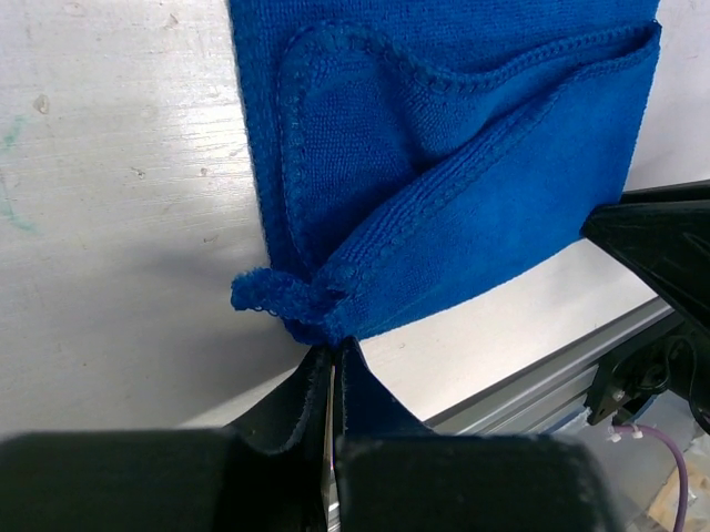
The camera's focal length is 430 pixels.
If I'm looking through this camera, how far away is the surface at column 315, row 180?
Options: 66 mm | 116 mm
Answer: 116 mm
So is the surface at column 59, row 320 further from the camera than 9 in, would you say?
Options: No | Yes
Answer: No
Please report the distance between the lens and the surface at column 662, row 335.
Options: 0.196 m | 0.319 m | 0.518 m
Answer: 0.319 m
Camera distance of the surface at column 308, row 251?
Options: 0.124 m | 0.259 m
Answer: 0.124 m
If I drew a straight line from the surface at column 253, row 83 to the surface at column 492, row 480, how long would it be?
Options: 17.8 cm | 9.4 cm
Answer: 9.4 cm
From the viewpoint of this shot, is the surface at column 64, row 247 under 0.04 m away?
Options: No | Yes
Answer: No
